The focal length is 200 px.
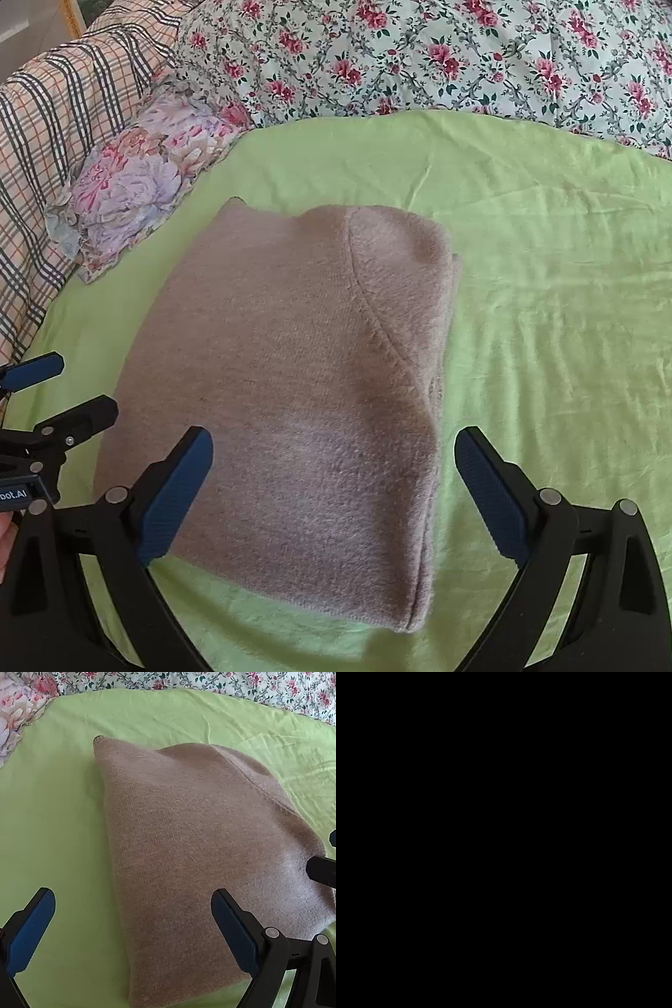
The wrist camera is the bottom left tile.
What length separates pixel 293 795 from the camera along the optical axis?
0.317 metres

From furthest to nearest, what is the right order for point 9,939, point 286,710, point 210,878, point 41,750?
point 286,710 → point 41,750 → point 210,878 → point 9,939

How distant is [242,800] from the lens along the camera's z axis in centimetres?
20.3

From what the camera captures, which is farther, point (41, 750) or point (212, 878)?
point (41, 750)

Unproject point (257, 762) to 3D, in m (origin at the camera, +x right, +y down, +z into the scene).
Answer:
(0.137, -0.112, 0.267)

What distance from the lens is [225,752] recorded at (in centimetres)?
25.7

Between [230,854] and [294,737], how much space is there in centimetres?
41.1

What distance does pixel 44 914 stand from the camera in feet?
0.278

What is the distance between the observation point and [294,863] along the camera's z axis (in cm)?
17.9

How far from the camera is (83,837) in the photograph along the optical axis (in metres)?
0.222

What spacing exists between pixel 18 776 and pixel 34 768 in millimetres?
33

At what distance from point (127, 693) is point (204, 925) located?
0.489 metres

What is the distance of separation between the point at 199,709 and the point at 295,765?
0.796 ft

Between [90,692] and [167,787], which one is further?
[90,692]

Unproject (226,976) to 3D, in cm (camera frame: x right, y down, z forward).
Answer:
(5.0, 10.5, 12.6)

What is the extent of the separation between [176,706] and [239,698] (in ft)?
0.587

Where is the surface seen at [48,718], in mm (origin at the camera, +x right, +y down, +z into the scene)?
(-263, -278, 341)

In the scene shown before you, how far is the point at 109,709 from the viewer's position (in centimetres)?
35.7

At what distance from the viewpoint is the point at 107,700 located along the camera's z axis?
36.7 cm

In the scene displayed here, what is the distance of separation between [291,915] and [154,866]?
13.6 cm

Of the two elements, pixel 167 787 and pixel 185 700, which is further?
pixel 185 700

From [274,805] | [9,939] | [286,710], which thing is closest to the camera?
[9,939]

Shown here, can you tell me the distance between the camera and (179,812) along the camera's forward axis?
0.588 ft
